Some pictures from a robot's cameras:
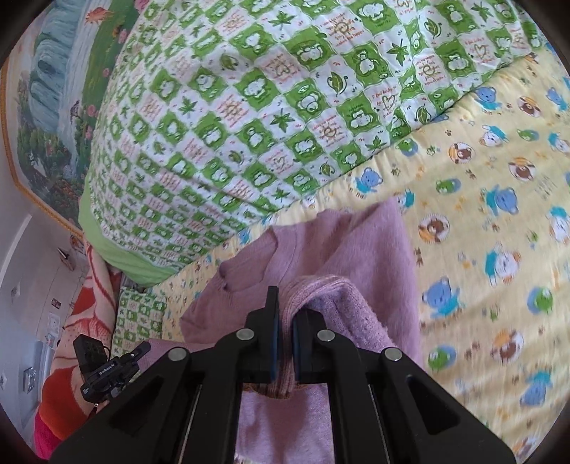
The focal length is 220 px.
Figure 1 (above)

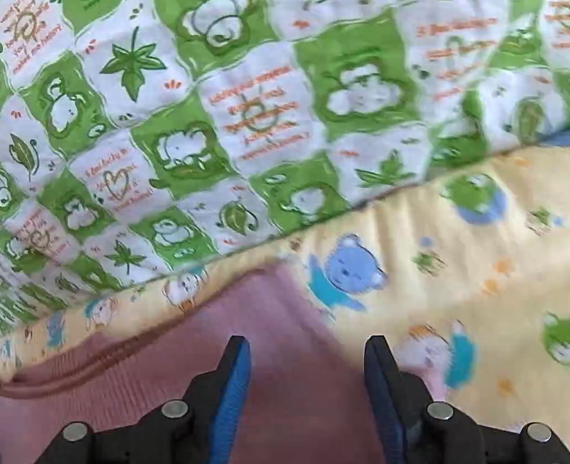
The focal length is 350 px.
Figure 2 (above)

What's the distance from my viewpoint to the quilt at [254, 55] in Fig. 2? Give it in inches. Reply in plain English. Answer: Roughly 4.5 in from the viewpoint.
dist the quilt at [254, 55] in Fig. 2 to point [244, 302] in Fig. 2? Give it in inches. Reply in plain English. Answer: roughly 4.2 in
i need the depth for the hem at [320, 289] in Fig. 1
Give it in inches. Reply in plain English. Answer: About 4.2 in from the camera.
